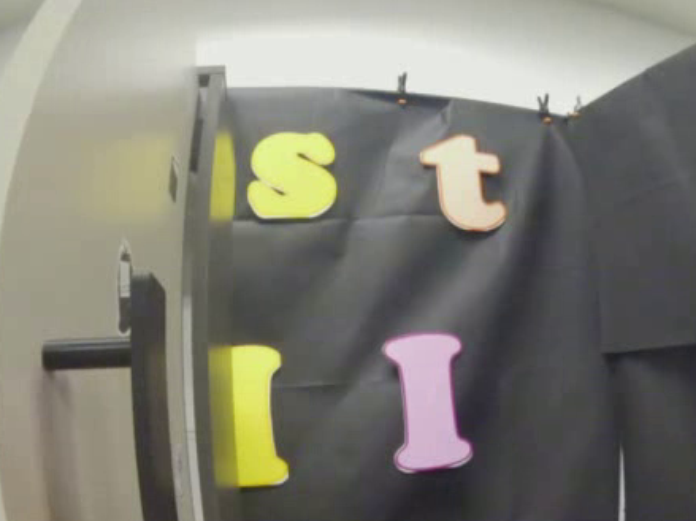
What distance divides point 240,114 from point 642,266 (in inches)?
36.70

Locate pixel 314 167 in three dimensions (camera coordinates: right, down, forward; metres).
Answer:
(-0.072, -0.235, 1.100)

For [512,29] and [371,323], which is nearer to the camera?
[371,323]

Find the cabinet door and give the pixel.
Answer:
[68,322]

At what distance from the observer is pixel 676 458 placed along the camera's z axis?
725 millimetres

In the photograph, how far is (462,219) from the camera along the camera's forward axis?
105.5 cm

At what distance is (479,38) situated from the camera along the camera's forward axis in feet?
4.207

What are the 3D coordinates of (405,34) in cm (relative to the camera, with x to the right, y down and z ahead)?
(14.2, -71.7, 126.7)

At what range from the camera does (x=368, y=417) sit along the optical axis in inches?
35.91

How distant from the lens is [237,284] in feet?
3.290

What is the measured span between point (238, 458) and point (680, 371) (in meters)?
0.848

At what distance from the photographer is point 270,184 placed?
1079mm

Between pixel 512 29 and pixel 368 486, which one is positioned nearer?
pixel 368 486

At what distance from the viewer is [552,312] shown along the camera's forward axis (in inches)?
38.92

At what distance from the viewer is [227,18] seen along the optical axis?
4.202 feet

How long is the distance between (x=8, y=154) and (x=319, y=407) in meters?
0.885

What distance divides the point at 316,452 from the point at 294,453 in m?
0.043

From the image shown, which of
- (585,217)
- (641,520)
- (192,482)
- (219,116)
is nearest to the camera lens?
(192,482)
